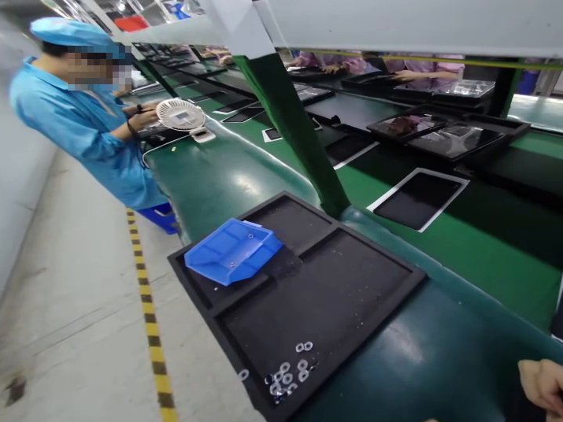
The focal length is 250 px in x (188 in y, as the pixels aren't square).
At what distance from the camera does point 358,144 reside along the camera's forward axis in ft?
2.565

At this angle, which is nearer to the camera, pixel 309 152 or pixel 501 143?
pixel 309 152

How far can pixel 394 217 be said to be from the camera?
19.60 inches

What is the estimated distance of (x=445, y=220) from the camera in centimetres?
43.7

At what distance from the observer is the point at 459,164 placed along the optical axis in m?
0.522

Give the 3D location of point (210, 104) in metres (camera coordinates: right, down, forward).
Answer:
(-0.411, -0.872, 1.711)

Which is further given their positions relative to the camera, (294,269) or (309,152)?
(294,269)

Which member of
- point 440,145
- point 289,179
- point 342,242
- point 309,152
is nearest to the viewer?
point 309,152

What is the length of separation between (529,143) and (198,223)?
3.069ft

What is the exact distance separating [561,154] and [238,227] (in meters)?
0.807

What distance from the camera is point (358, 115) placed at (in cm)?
102.5

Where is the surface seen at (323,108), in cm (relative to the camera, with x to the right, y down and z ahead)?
(19.4, -69.8, 123.0)

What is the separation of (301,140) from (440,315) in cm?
41.2

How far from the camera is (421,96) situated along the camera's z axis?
775 millimetres

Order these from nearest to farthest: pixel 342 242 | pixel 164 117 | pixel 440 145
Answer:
pixel 342 242
pixel 440 145
pixel 164 117

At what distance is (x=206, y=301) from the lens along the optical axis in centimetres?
52.3

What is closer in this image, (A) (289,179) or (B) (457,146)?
(B) (457,146)

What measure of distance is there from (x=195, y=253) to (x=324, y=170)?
335 mm

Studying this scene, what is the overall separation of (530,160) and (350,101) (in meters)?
0.962

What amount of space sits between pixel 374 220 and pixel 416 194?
0.137 m

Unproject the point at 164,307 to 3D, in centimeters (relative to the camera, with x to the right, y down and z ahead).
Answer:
(-54.7, 64.5, 164.8)

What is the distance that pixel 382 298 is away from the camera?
0.382 m

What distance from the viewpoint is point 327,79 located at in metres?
1.575
